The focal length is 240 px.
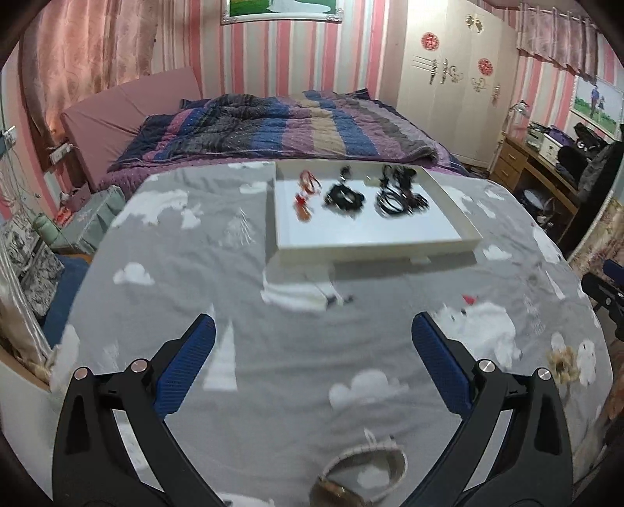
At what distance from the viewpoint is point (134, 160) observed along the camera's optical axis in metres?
1.044

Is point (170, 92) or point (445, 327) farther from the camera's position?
point (170, 92)

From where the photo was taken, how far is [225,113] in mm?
1495

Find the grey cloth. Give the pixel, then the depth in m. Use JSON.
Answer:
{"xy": [273, 351], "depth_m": 0.225}

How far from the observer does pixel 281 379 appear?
205 mm

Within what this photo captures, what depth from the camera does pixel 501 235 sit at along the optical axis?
1.272 feet

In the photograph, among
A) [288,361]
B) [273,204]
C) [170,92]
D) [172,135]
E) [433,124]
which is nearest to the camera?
[288,361]

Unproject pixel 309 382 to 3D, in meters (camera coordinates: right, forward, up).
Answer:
(-0.003, 0.205, -0.128)

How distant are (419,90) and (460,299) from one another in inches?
98.06

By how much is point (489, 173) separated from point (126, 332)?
3.378 meters

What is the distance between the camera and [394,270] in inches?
12.21

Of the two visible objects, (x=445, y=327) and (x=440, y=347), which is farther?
(x=445, y=327)

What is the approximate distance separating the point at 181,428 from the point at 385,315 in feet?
0.824

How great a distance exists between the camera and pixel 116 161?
1053 millimetres

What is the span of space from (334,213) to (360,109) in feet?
6.086

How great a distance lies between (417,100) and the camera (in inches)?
77.37

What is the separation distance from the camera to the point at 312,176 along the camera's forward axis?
0.439 m

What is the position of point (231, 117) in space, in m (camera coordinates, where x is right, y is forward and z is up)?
(-0.578, 1.483, 0.947)

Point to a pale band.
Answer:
[367, 464]
